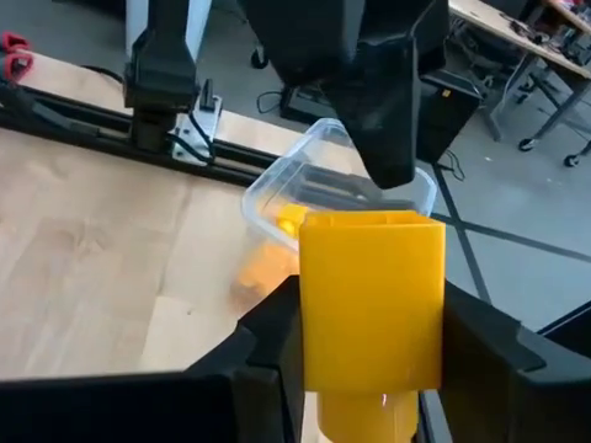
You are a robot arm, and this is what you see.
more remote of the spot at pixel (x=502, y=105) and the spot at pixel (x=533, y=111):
the spot at pixel (x=533, y=111)
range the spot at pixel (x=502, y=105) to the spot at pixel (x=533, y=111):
96 centimeters
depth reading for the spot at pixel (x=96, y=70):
68 centimeters
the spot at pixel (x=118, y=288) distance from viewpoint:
45 centimeters
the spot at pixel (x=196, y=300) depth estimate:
47 centimeters
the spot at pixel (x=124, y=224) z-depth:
51 centimeters
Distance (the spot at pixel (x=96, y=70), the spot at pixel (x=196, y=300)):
45 centimeters
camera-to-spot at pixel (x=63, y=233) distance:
48 centimeters
